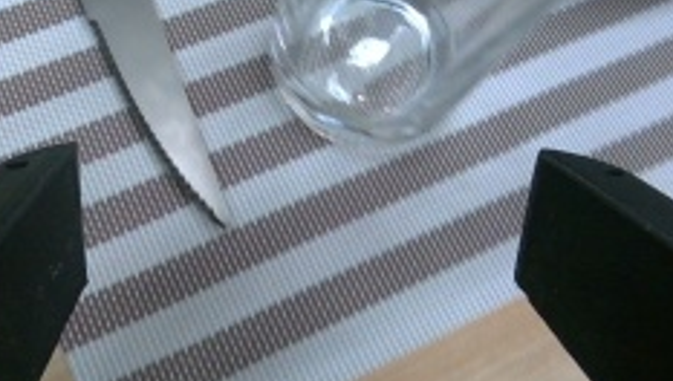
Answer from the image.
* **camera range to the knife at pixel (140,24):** 17.7 centimetres.
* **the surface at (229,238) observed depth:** 16.9 centimetres.
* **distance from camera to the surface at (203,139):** 17.1 centimetres.
